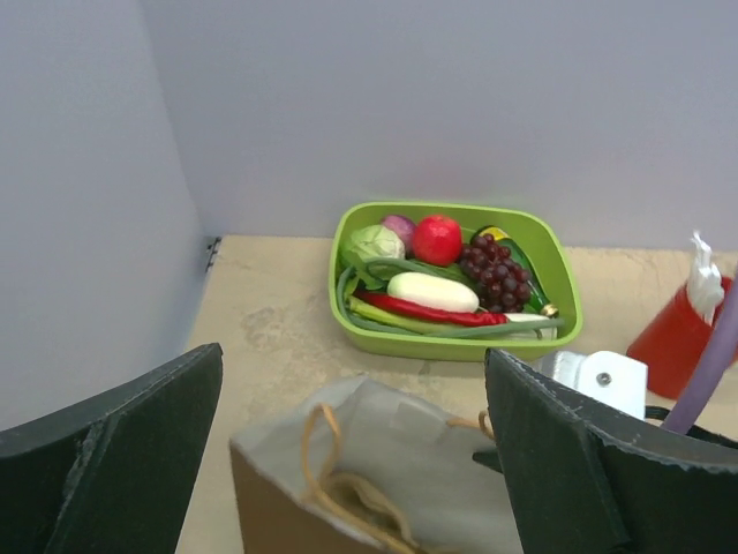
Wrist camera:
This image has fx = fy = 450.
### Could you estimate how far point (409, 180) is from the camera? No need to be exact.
roughly 73 cm

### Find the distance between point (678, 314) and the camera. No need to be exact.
roughly 56 cm

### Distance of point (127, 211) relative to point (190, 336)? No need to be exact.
roughly 21 cm

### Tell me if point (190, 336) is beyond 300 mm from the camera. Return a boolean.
true

